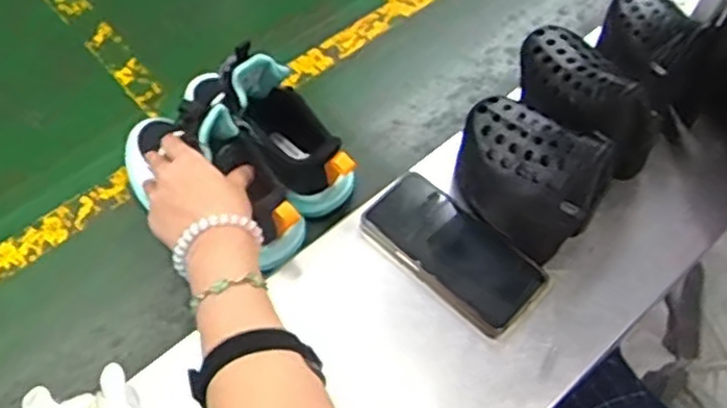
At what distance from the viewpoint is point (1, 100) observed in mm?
710

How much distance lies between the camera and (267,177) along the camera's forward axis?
615mm

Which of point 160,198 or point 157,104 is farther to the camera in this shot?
point 157,104

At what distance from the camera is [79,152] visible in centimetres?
68.5

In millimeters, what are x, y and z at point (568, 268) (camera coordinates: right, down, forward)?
(180, 56, 616)

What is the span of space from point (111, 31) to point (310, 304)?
1.267 ft

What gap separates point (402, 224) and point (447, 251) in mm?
45

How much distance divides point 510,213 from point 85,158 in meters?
0.408

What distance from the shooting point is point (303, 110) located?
0.630 m

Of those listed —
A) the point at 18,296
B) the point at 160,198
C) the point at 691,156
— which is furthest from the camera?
the point at 691,156

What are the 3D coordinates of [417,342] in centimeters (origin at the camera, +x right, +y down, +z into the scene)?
(4.4, 11.5, 57.7)

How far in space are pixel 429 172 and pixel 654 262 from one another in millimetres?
217

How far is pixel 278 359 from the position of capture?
41.4 centimetres

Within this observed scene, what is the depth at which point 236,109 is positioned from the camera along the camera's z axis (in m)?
0.599

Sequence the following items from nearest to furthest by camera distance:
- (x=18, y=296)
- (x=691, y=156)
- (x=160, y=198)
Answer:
(x=160, y=198) → (x=18, y=296) → (x=691, y=156)

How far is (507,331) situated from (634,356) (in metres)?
0.469

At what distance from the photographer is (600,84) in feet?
1.854

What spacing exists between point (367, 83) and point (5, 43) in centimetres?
39.1

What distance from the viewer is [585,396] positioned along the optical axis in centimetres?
66.6

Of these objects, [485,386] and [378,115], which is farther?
[378,115]

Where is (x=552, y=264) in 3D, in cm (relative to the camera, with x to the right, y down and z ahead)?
(16.6, 5.3, 61.2)

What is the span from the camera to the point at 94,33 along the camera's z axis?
0.755m

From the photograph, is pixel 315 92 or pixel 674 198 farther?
pixel 315 92
